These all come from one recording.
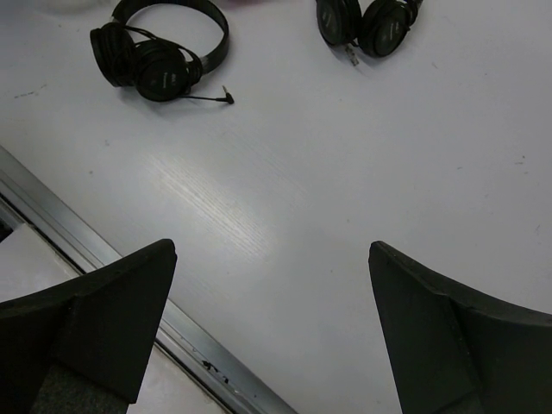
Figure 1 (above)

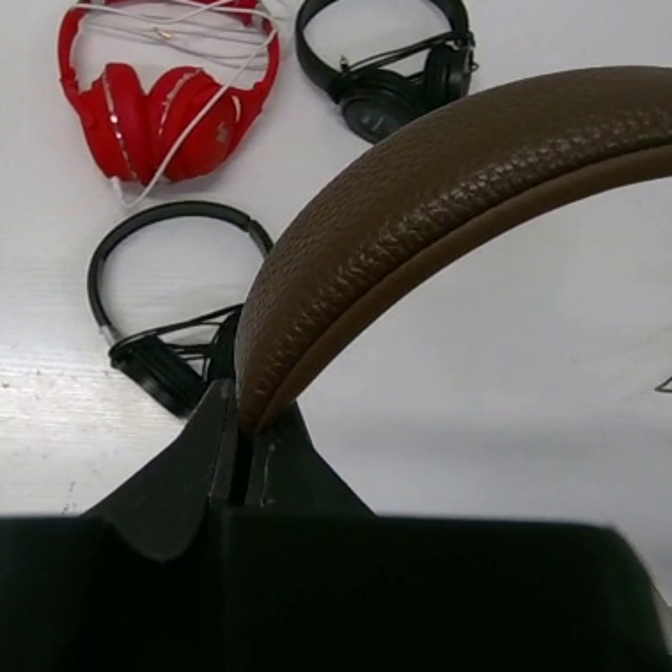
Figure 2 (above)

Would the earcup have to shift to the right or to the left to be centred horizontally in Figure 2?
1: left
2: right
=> 2
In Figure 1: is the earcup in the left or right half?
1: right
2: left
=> 2
